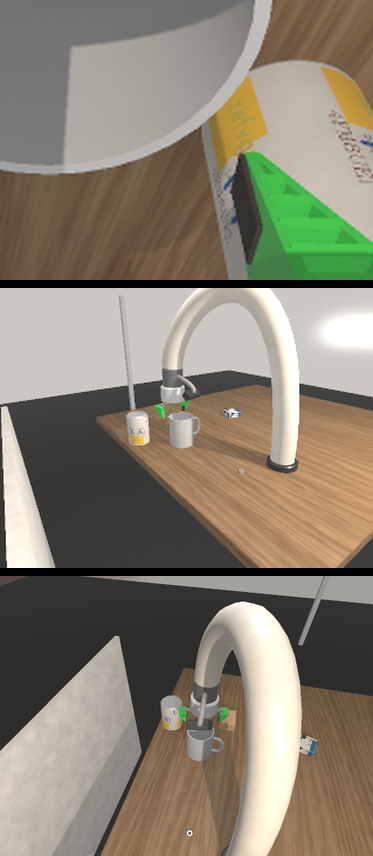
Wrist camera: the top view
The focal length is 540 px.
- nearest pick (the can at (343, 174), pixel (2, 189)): can at (343, 174)
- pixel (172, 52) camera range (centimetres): 13.1
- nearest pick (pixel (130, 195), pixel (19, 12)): pixel (19, 12)
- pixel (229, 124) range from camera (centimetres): 22.6
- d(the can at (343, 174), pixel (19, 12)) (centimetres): 11.8
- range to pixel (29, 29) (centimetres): 15.1
